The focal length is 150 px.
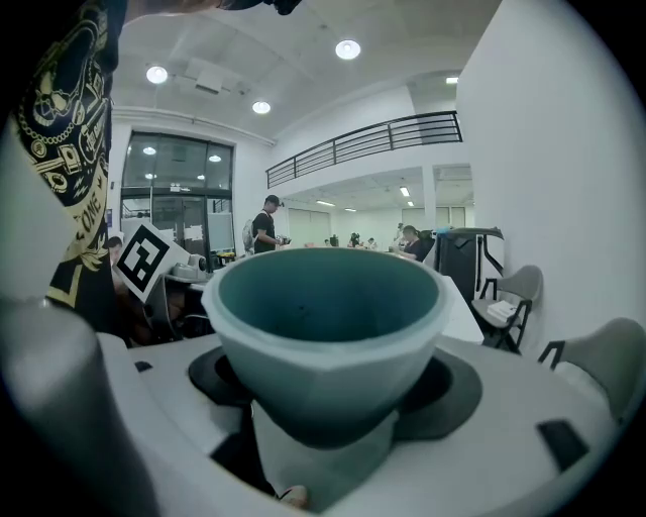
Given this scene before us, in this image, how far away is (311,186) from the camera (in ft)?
14.012

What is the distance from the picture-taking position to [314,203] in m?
6.482

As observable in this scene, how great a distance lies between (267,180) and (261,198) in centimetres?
80.0

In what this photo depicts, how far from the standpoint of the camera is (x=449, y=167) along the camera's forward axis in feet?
7.339

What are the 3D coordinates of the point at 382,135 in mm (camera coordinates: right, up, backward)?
(1327, 2856, -2942)

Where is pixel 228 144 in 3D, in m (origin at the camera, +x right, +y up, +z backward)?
(-3.550, 4.060, -4.262)

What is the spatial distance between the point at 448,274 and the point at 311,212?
6502 mm

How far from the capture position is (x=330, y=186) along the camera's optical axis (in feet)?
13.649

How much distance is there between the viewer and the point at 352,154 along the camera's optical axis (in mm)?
3462

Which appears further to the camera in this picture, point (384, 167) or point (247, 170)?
point (247, 170)

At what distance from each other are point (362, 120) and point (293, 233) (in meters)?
4.966

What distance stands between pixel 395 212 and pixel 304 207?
4.124 metres

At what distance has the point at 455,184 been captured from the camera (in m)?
3.189

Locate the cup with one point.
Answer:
(328, 334)

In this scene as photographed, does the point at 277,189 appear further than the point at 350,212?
No

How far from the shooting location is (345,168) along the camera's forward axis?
352.0cm

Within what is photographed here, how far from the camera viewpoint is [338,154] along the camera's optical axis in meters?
3.681

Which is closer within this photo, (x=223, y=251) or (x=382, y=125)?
(x=382, y=125)
